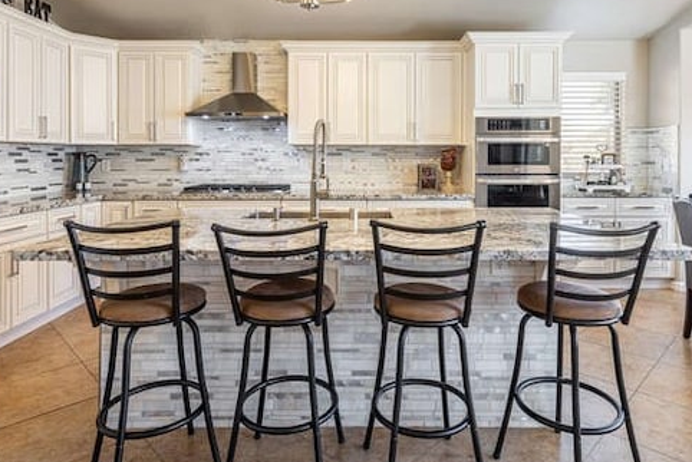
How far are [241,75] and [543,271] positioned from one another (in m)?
3.68

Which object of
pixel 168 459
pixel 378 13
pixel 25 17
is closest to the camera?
pixel 168 459

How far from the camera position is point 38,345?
3.59 metres

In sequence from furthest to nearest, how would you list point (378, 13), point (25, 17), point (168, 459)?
point (378, 13) > point (25, 17) > point (168, 459)

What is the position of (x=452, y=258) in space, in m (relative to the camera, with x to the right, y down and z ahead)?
(0.46, 0.12, 2.12)

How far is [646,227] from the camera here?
5.27ft

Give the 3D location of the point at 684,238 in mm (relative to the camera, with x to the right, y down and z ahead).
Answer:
(2336, 54, 3299)

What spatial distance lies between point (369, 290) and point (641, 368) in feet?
6.36

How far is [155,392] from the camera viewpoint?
238 cm

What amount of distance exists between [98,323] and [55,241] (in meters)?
0.46

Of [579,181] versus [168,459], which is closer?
[168,459]

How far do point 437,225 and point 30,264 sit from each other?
312 centimetres

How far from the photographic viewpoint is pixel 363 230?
7.52ft

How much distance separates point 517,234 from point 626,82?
3911mm

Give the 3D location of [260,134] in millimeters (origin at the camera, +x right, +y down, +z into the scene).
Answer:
(-870, -1000, 5107)

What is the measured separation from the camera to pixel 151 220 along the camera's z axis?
8.34ft

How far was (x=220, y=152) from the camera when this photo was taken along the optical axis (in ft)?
16.9

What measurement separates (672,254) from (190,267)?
199cm

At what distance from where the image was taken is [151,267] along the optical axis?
7.06ft

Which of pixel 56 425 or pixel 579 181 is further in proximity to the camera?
pixel 579 181

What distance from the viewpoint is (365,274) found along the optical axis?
87.8 inches

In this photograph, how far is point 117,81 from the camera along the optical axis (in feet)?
15.5
